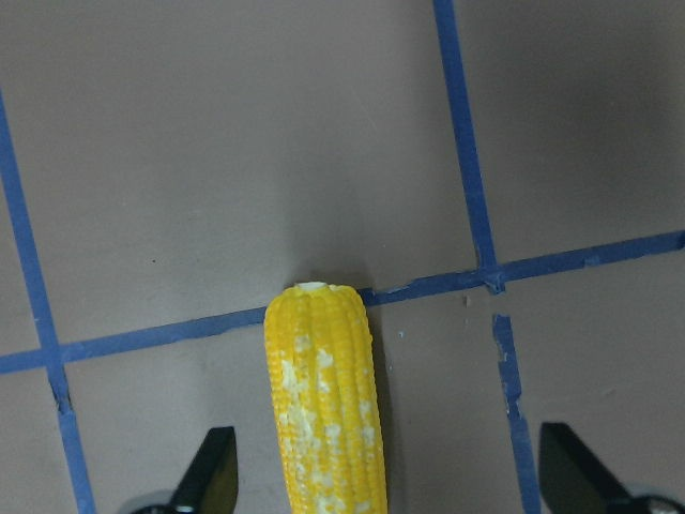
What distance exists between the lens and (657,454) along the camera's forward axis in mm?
263

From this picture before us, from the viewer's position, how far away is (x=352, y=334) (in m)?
0.225

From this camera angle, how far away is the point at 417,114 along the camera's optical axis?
25.2 centimetres

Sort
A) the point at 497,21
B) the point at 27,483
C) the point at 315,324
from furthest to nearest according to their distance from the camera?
the point at 27,483, the point at 497,21, the point at 315,324

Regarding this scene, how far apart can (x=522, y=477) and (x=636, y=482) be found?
0.200ft

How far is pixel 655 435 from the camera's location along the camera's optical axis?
262mm

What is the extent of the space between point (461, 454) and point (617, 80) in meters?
0.209

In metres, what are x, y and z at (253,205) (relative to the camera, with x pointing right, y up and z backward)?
(-0.049, 0.026, -0.256)

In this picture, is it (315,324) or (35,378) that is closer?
(315,324)

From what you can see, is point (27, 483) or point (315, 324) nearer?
point (315, 324)

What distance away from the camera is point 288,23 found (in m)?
0.249

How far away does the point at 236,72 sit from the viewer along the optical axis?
25.1cm

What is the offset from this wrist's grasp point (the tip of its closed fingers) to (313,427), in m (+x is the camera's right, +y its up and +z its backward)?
(-0.027, -0.018, -0.059)

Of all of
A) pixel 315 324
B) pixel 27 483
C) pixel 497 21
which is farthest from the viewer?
pixel 27 483

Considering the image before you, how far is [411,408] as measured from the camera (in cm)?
26.3

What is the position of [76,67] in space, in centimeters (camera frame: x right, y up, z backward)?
(-13.8, 9.6, -25.2)

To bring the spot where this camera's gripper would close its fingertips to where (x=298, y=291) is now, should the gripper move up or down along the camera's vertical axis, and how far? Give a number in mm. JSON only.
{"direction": "up", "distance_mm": 42}

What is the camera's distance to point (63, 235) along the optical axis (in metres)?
0.259

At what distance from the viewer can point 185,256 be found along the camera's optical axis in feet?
0.850

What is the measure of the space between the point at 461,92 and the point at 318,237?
103 mm

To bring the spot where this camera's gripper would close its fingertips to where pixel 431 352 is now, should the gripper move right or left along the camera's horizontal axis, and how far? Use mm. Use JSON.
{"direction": "right", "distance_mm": 33}

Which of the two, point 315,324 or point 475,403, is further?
point 475,403

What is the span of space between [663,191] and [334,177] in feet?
0.552

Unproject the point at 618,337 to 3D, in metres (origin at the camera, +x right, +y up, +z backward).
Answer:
(0.142, -0.043, -0.259)

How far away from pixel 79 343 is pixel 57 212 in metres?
0.070

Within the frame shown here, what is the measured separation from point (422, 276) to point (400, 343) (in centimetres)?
3.7

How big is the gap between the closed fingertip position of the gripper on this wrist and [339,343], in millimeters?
64
